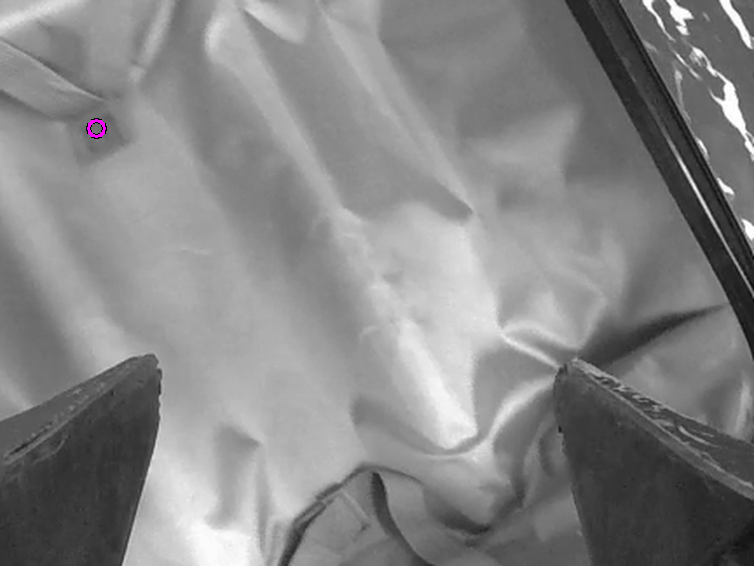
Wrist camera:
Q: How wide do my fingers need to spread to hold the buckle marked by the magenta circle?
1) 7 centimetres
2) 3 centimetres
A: 2)
